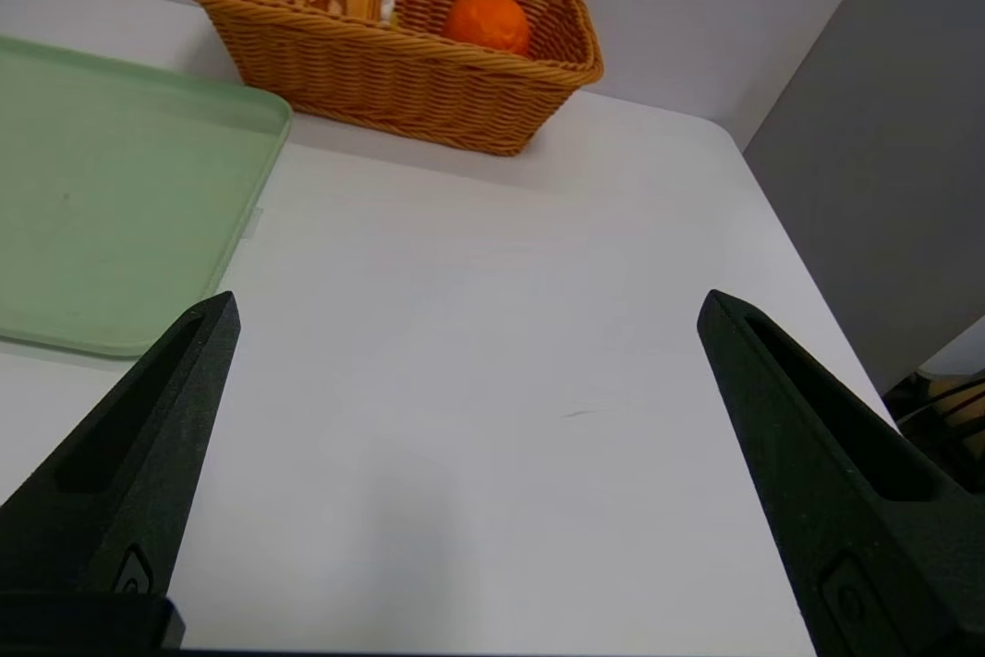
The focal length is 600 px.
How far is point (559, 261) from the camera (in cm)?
39.9
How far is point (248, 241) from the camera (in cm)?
35.7
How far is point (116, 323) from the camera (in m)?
0.297
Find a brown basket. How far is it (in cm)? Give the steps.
Location: (404, 81)
Edge pixels: (242, 77), (598, 77)
Size in pixels = 598 − 242 = 356 px
Physical size ≈ 25.7 cm
Distance from the camera = focal length × physical size / size in pixels = 600 × 25.7 / 356 = 43.3 cm
